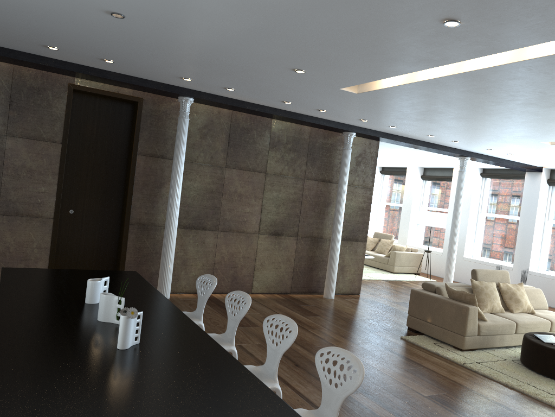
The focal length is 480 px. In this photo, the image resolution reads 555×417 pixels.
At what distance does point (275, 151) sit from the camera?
7.93 metres

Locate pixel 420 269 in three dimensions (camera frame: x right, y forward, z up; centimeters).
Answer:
(384, 1291, -164)

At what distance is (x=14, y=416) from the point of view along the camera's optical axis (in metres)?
1.81

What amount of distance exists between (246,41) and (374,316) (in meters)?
4.79

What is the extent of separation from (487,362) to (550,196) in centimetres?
673

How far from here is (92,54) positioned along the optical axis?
5435 millimetres

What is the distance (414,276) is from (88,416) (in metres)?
11.4

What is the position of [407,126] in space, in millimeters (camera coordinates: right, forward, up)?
(2065, 7616, 1292)

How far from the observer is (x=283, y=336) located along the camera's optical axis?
19.0ft

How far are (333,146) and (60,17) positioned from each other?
5.17 metres

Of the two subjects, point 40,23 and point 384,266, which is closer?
point 40,23

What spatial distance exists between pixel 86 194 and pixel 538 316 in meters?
6.76

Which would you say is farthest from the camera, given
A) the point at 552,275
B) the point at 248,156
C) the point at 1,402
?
the point at 552,275

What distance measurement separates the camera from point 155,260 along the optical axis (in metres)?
7.12

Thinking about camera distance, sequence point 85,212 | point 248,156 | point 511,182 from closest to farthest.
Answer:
point 85,212
point 248,156
point 511,182

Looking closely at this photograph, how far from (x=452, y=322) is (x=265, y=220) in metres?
3.28

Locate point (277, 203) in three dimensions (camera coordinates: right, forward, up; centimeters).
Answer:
(0, 804, 9)

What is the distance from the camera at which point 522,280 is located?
1031cm

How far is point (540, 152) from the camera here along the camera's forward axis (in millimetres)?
8636

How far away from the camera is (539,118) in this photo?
5.91 meters

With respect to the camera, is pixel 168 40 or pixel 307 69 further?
pixel 307 69

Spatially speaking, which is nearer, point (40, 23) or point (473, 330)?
point (40, 23)

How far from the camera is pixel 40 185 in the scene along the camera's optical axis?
20.7ft
